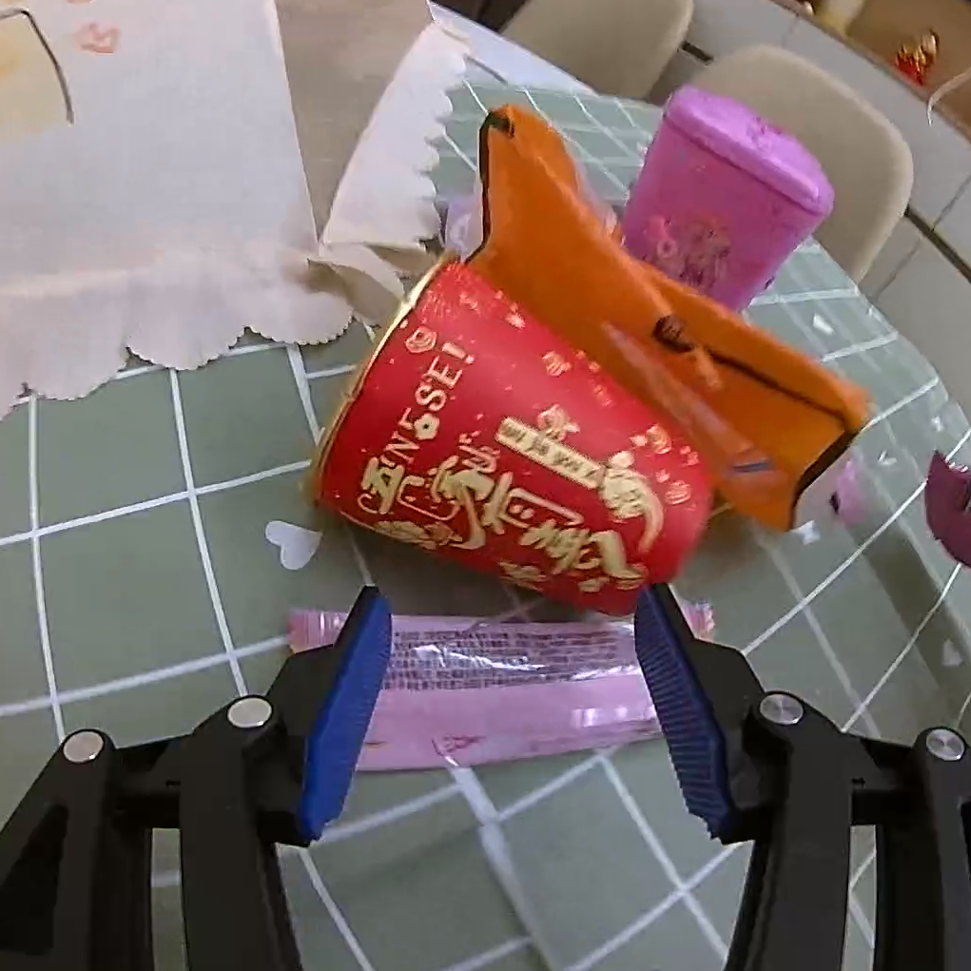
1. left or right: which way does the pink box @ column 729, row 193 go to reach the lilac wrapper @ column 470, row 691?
Left.
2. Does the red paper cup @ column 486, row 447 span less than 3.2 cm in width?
No.
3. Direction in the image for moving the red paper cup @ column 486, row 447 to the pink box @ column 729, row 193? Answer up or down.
Up.
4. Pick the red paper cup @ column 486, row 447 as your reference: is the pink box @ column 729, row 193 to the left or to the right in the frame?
Right.
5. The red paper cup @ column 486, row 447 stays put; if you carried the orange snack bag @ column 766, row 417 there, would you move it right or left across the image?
Left.
